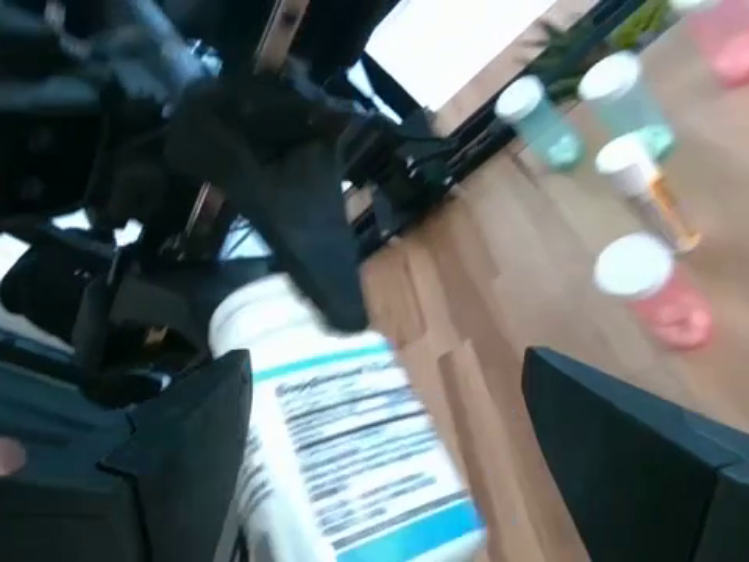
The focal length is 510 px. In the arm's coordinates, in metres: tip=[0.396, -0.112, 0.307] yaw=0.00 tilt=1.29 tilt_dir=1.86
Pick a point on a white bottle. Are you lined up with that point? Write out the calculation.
White bottle: at (337, 430)
Spot straight below the gripper: (679, 553)
Offset right in the image ≈ -0.024 m
Offset up in the image ≈ -0.003 m
Image right, in the arm's axes = (cos(yaw), sin(yaw)) = (cos(0.00), sin(0.00)) = (1.000, 0.000)
Image up, in the arm's axes = (-sin(yaw), cos(yaw)) = (0.000, 1.000)
Move = offset right · image right + offset up · image up = -0.024 · (1.000, 0.000) + (-0.003) · (0.000, 1.000) = (-0.024, -0.003) m
Goal = tip + move = (0.396, -0.112) + (-0.024, -0.003) = (0.372, -0.115) m
Length of the move = √((-0.024)² + (-0.003)²) = 0.024 m
Lined up (within 0.02 m)? 0.024 ≥ 0.02, so no
